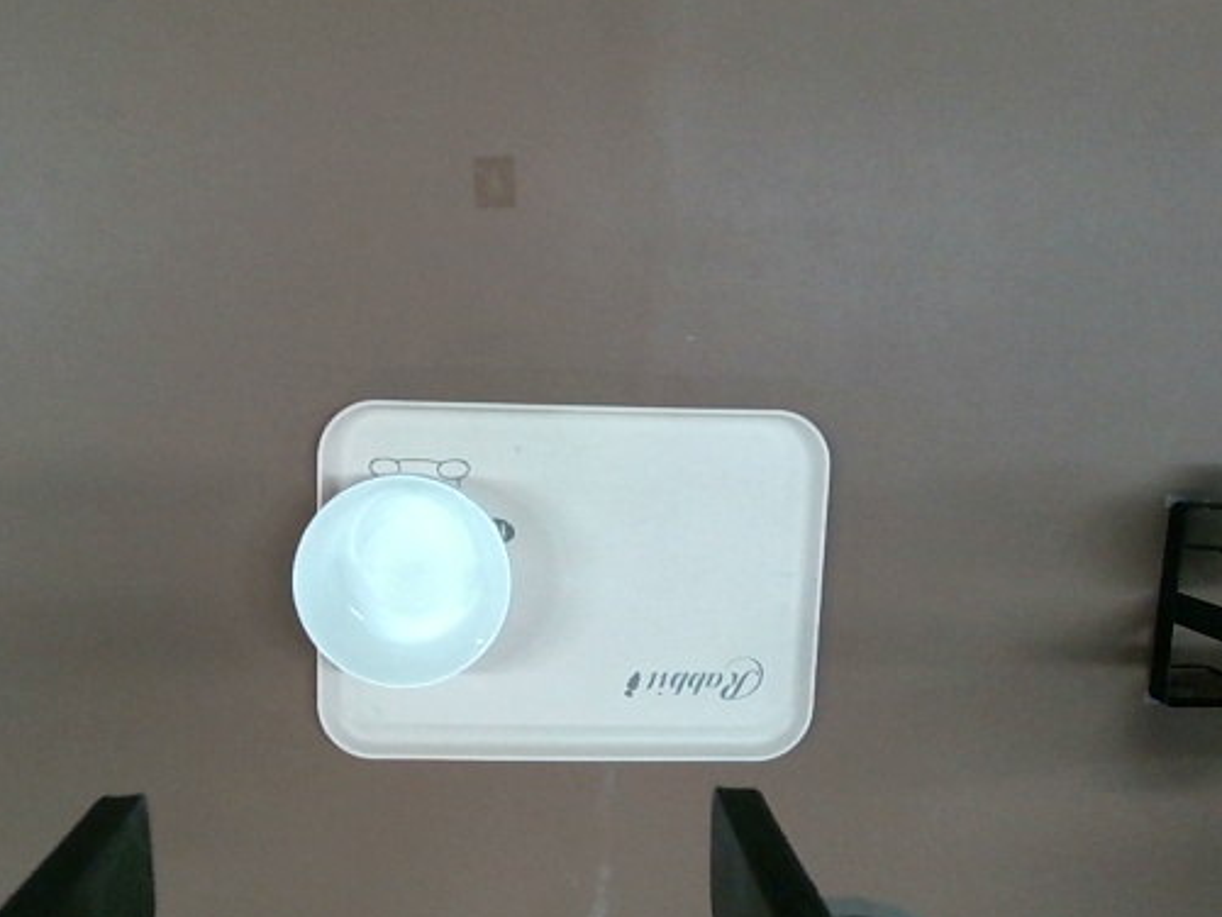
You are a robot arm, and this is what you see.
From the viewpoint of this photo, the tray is 57.6 centimetres away.
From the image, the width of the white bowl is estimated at 11.9 centimetres.
